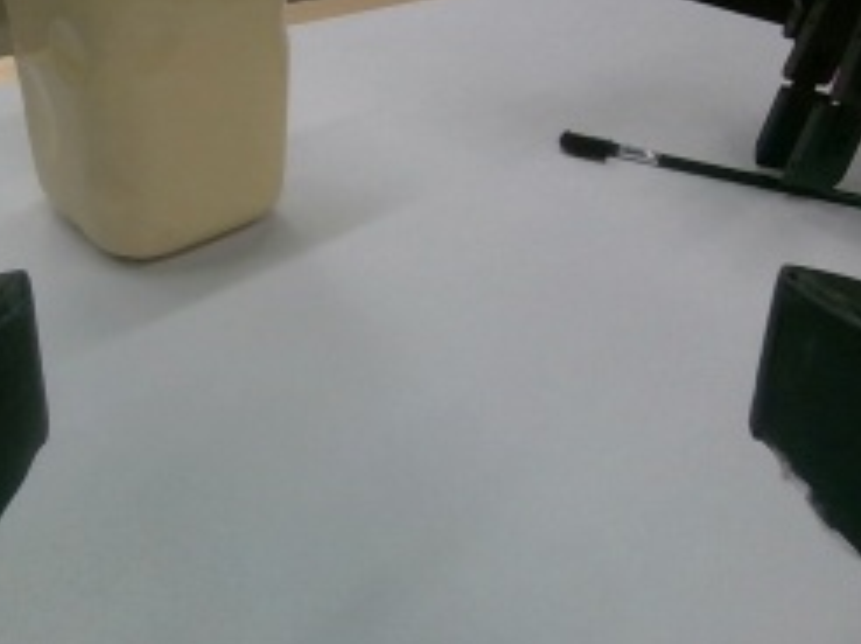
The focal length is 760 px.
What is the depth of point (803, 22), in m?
0.362
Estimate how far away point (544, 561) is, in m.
0.191
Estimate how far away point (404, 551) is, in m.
0.192
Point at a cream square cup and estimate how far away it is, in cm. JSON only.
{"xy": [148, 36], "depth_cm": 23.6}
